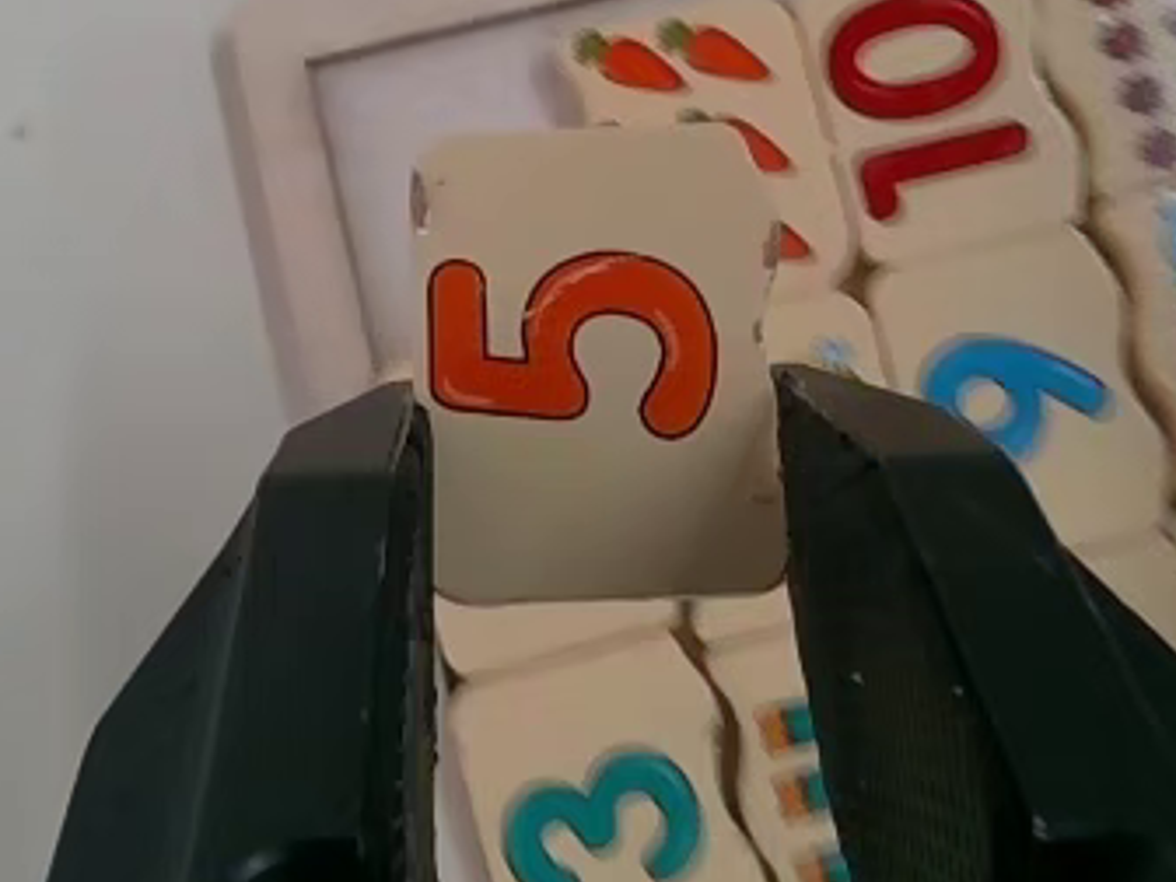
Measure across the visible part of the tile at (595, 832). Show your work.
True size ≈ 2.6 cm
Endpoints: (489, 861), (722, 798)
Size in the image = √((722 - 489)² + (861 - 798)²) = 241 px
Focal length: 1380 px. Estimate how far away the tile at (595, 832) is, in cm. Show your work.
Distance from the camera = focal length · true size / size in the image = 1380 · 2.6 / 241 = 14.9 cm
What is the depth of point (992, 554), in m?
0.073
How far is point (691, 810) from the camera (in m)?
0.148
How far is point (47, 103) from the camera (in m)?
0.167
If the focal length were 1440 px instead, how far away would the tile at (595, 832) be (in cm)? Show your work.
Distance from the camera = focal length · true size / size in the image = 1440 · 2.6 / 241 = 15.5 cm
